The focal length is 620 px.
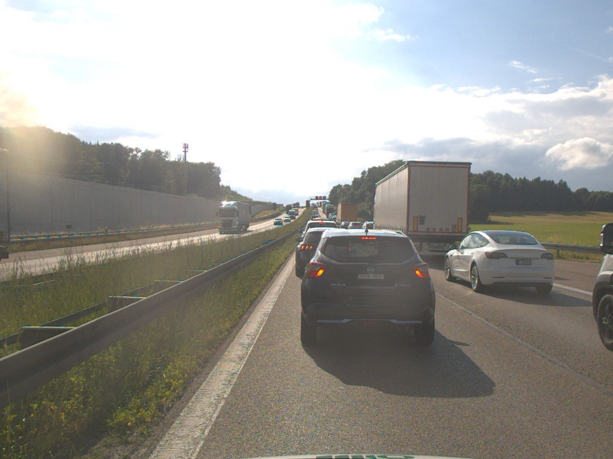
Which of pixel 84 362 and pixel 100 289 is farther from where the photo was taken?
pixel 100 289

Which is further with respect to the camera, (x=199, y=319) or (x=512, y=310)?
(x=512, y=310)

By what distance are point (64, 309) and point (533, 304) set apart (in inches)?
365

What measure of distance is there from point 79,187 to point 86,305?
62.7 m

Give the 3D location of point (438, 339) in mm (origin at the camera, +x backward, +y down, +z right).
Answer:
(-7596, 1302, 1636)

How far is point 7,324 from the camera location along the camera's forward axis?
5528 mm

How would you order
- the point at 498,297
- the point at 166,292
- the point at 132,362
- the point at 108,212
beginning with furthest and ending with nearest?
the point at 108,212 → the point at 498,297 → the point at 166,292 → the point at 132,362

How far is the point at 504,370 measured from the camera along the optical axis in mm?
6494

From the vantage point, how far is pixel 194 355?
6876 millimetres

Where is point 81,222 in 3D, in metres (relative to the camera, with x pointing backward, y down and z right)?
(-66.52, -0.70, -23.76)

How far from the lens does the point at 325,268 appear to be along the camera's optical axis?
24.7 feet

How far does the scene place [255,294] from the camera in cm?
1292

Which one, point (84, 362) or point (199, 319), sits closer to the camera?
point (84, 362)

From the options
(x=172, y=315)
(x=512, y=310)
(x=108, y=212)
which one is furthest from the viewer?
(x=108, y=212)

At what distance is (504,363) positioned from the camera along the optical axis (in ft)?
22.9

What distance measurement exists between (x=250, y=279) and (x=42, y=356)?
9.29 metres

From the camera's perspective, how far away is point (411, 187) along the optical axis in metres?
24.7

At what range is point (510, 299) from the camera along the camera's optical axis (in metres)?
13.2

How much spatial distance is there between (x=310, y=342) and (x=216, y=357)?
44.7 inches

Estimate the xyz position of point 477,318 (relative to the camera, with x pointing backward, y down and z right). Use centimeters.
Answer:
(-1050, 145, 293)

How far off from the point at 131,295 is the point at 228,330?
173 centimetres

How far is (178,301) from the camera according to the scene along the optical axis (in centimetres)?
820

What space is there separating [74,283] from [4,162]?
15653 mm
